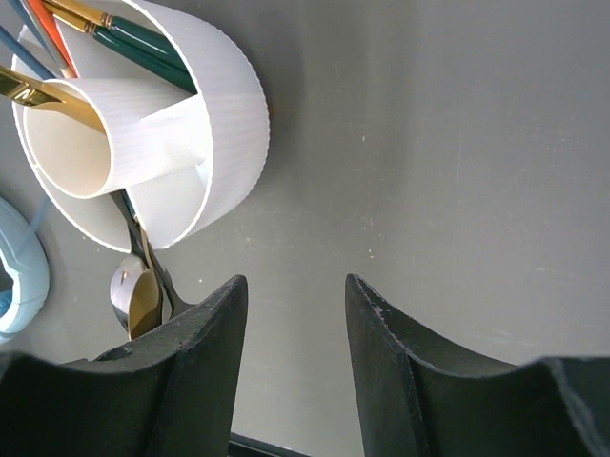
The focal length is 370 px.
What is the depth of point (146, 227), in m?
0.230
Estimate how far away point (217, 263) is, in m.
0.343
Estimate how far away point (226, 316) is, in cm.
10.3
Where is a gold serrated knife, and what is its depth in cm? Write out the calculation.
Pixel: (34, 94)
Opposite edges: (48, 110), (56, 87)
Span in pixels = √((56 − 48)² + (110 − 87)²) = 24 px
Actual span ≈ 1.3 cm
Depth = focal length × actual span ÷ span in pixels = 370 × 1.3 ÷ 24 = 20.0 cm
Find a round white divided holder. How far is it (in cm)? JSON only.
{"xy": [219, 126], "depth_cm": 19.6}
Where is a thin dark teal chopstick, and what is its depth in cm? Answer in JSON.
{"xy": [32, 59], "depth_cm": 21.6}
